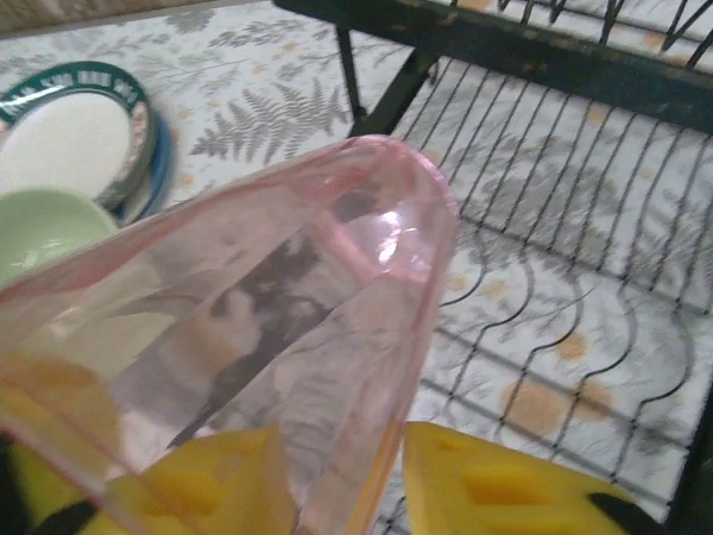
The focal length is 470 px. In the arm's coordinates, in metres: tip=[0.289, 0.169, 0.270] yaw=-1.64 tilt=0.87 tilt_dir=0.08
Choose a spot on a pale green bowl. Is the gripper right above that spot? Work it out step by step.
Pale green bowl: at (14, 232)
Going straight down, the gripper lands at: (404, 465)
Offset right in the picture ≈ -0.269 m
Offset up in the picture ≈ 0.162 m
Picture right, in the arm's axes = (cos(yaw), sin(yaw)) = (cos(-1.64), sin(-1.64)) = (-0.069, -0.998)
Picture up, in the arm's axes = (-sin(yaw), cos(yaw)) = (0.998, -0.069)
Move = offset right × picture right + offset up × picture up = -0.269 × (-0.069, -0.998) + 0.162 × (0.998, -0.069) = (0.180, 0.257) m
Goal = tip + move = (0.289, 0.169) + (0.180, 0.257) = (0.469, 0.426) m
Distance to move = √(0.180² + 0.257²) = 0.314 m
Lined up (within 0.02 m)? 0.314 ≥ 0.02, so no
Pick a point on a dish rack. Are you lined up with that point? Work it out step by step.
Dish rack: at (561, 113)
Going straight down, the gripper lands at: (404, 465)
Offset right in the picture ≈ 0.160 m
Offset up in the picture ≈ 0.283 m
Picture right, in the arm's axes = (cos(yaw), sin(yaw)) = (cos(-1.64), sin(-1.64)) = (-0.069, -0.998)
Picture up, in the arm's axes = (-sin(yaw), cos(yaw)) = (0.998, -0.069)
Move = offset right × picture right + offset up × picture up = 0.160 × (-0.069, -0.998) + 0.283 × (0.998, -0.069) = (0.271, -0.179) m
Goal = tip + move = (0.289, 0.169) + (0.271, -0.179) = (0.560, -0.010) m
Distance to move = √(0.271² + (-0.179)²) = 0.325 m
Lined up (within 0.02 m)? 0.325 ≥ 0.02, so no
